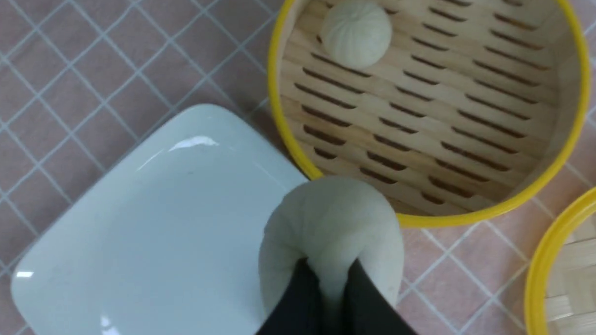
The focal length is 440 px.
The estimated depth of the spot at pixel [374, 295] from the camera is 9.2 cm.
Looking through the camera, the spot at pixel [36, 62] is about 41.4 cm away.
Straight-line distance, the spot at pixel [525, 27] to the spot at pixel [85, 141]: 37.6 cm.
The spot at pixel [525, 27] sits 34.3 cm from the camera.
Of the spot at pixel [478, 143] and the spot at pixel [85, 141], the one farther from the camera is the spot at pixel [85, 141].
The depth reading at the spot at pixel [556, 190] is 34.7 cm.
